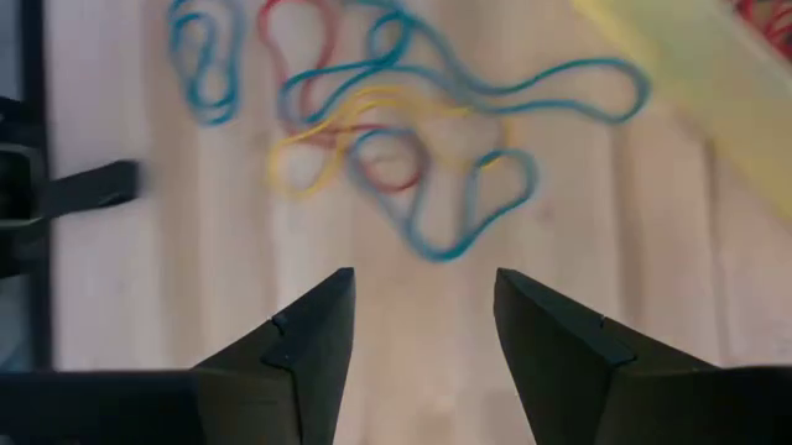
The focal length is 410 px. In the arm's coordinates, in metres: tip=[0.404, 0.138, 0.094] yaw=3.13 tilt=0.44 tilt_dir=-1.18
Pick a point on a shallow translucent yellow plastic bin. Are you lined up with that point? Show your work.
Shallow translucent yellow plastic bin: at (710, 62)
Where the gripper would land: (451, 265)
Error right in the image ≈ 0.105 m
Error up in the image ≈ 0.085 m
Image right, in the arm's axes = (cos(yaw), sin(yaw)) = (cos(3.13), sin(3.13)) = (-1.000, 0.012)
Image up, in the arm's axes = (-sin(yaw), cos(yaw)) = (-0.012, -1.000)
Move = error right × image right + error up × image up = 0.105 × (-1.000, 0.012) + 0.085 × (-0.012, -1.000) = (-0.106, -0.084) m
New position = tip + move = (0.404, 0.138) + (-0.106, -0.084) = (0.298, 0.054) m
Distance to move = √((-0.106)² + (-0.084)²) = 0.135 m
Lined up (within 0.02 m)? 0.135 ≥ 0.02, so no
